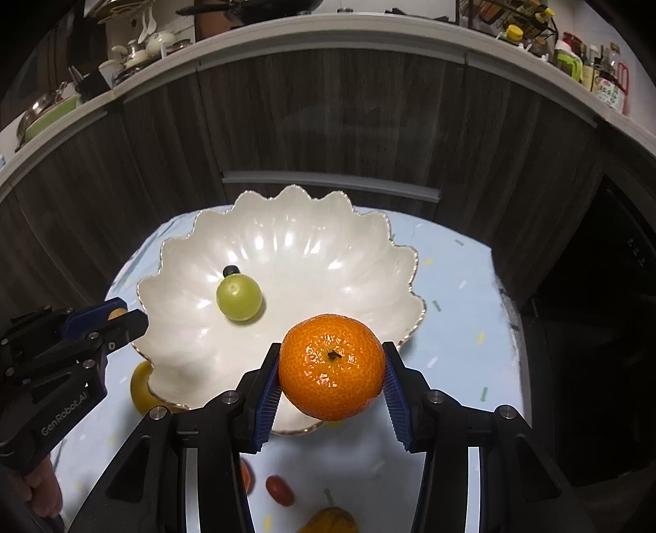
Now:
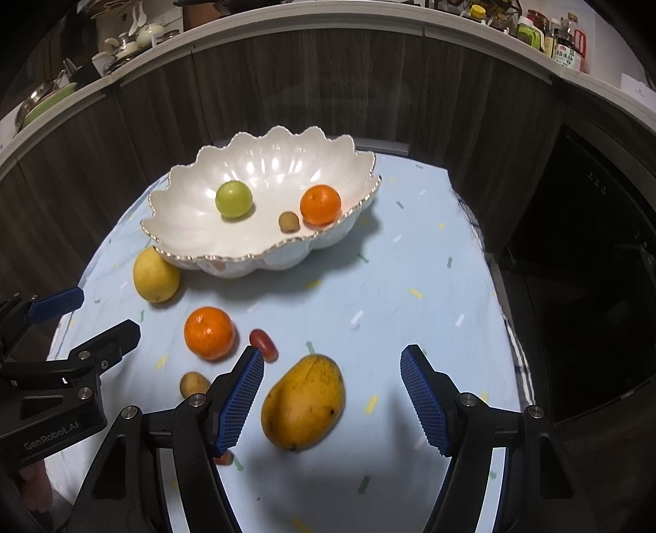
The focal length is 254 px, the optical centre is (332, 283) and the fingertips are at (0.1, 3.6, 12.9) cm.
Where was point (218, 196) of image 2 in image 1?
[219, 295]
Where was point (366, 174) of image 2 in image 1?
[404, 278]
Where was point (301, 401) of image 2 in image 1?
out of view
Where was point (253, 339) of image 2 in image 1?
[269, 486]
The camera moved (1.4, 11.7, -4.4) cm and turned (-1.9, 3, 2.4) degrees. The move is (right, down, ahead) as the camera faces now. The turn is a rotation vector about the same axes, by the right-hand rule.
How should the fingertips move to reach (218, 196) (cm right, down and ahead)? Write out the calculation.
In image 1: (219, 295)
Lens distortion: too large to triangulate
Depth by eye ≈ 27.5 cm
Right of the camera ≈ -13.9 cm
Down from the camera ≈ -10.6 cm
From the fingertips = (right, down, depth) - fingertips = (-13.9, -10.6, 27.5) - (0.1, 3.6, 12.9) = (-14.0, -14.2, 14.6) cm
Is that point where the fingertips would close? no
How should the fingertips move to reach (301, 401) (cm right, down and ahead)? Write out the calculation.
In image 1: out of view, so can't triangulate
Depth by eye ≈ 14.8 cm
Right of the camera ≈ -1.9 cm
Down from the camera ≈ 7.5 cm
From the fingertips = (right, down, depth) - fingertips = (-1.9, 7.5, 14.8) - (0.1, 3.6, 12.9) = (-2.0, 3.9, 1.9) cm
Is that point where the fingertips would close? no
